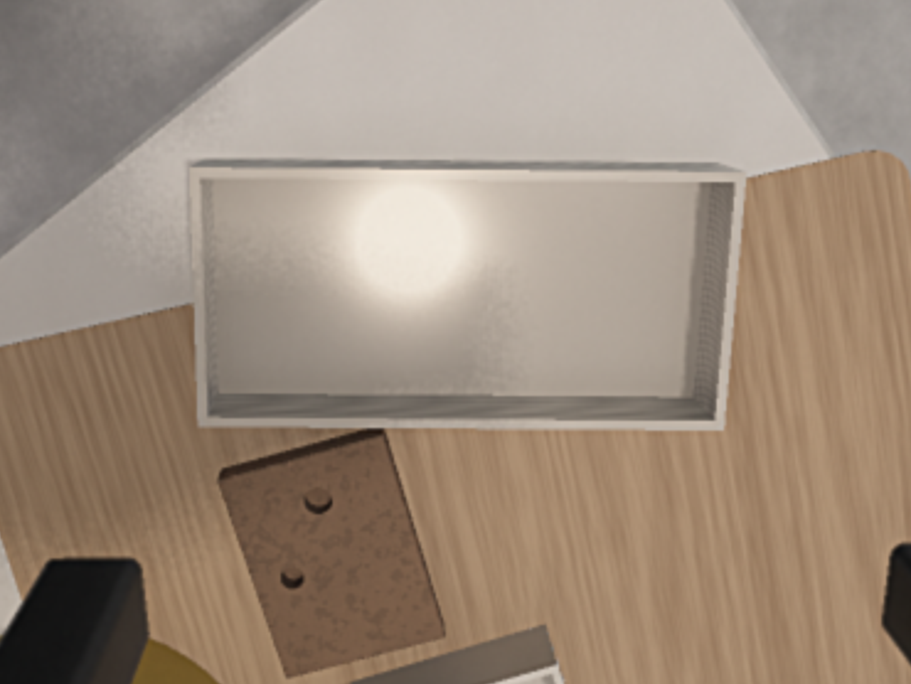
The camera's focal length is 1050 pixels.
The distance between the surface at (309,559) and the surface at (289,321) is 7 cm.
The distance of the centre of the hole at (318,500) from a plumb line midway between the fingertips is 7 cm.
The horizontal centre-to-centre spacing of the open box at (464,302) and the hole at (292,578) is 9 cm.
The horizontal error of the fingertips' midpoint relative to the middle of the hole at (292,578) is 9 cm.
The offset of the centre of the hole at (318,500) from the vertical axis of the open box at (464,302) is 7 cm.
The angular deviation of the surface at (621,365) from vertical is 90°.
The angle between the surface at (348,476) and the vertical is 90°.
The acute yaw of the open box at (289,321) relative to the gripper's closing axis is 2°.
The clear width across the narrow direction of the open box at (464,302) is 6 cm.
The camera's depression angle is 74°.
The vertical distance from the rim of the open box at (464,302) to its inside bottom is 2 cm.
